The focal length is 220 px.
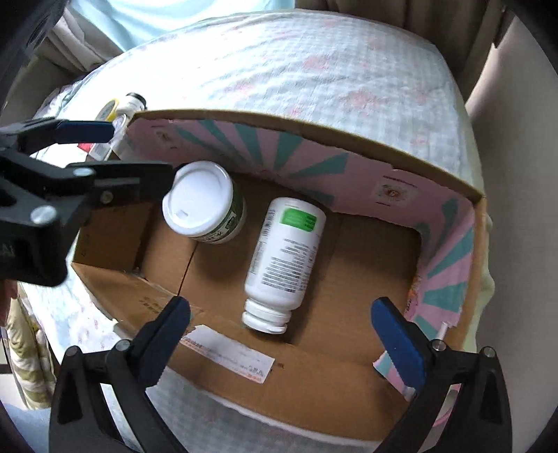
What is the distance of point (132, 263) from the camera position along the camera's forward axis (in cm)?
21.3

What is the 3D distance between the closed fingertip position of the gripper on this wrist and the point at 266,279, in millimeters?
28

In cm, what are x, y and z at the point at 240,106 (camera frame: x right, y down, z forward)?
(-5.2, -17.7, 24.7)

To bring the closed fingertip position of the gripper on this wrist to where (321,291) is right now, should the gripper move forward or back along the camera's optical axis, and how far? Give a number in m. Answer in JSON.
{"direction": "forward", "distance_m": 0.054}

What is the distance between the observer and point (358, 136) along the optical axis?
0.106 m

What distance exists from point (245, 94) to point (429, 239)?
0.288m

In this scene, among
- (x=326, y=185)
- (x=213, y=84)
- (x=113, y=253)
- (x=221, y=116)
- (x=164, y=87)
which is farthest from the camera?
(x=164, y=87)

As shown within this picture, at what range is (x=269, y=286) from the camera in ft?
0.504

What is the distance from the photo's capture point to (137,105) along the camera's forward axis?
0.270m

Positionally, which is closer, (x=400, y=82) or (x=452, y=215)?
(x=452, y=215)

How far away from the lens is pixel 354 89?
8.92 inches

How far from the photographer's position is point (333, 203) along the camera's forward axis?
18.2cm

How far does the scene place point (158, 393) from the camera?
0.601 feet

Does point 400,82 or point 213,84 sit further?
point 213,84

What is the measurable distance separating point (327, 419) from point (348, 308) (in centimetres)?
10.2

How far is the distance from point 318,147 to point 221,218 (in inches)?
3.55

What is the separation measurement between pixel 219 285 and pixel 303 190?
0.403 ft

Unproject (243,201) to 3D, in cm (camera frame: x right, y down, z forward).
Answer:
(-3.4, -3.5, 20.1)

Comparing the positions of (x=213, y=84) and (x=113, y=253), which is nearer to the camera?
(x=113, y=253)

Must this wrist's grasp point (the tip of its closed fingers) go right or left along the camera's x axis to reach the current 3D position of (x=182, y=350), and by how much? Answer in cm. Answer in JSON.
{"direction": "left", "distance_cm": 6.4}

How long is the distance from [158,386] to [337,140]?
0.312m

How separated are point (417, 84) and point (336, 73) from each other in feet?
0.440

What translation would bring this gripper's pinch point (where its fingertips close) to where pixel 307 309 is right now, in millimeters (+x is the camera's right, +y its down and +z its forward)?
(24, 27, 52)

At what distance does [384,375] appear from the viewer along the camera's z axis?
5.09 inches

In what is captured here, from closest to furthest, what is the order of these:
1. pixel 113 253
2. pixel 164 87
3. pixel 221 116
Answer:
pixel 221 116
pixel 113 253
pixel 164 87

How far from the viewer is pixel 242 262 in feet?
0.671

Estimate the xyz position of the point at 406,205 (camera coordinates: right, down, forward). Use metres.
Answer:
(0.098, -0.025, 0.142)
